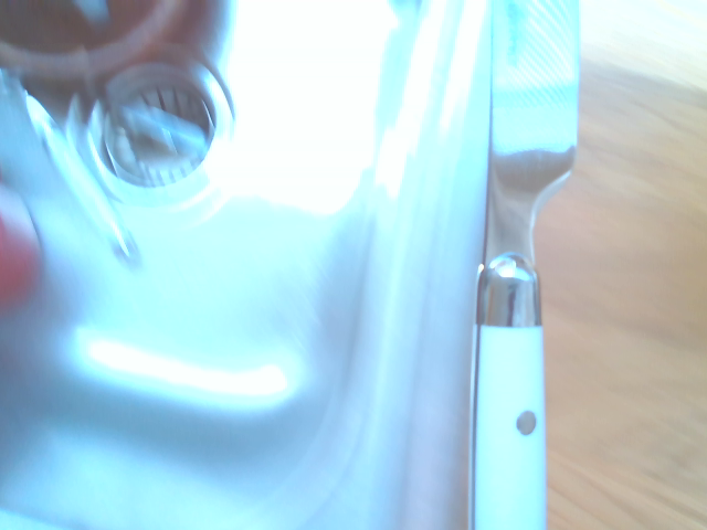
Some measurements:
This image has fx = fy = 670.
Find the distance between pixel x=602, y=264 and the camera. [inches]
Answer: It's 9.7 in away.
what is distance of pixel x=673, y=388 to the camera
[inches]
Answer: 9.5 in, roughly.
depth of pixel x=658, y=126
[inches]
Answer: 9.8 in from the camera.
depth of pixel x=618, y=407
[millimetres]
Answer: About 242 mm.
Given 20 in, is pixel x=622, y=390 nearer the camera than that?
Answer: Yes
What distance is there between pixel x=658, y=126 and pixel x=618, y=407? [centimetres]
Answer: That's roughly 10.4 cm.
